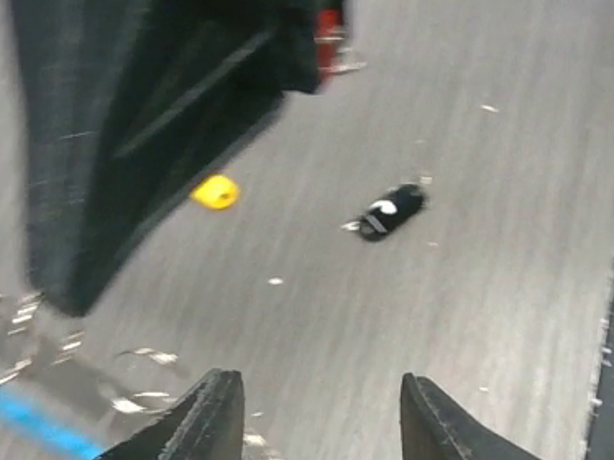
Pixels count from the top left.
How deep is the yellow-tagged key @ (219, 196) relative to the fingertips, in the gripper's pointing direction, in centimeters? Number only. 23.3
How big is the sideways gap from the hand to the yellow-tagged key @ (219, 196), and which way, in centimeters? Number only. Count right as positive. -6.8
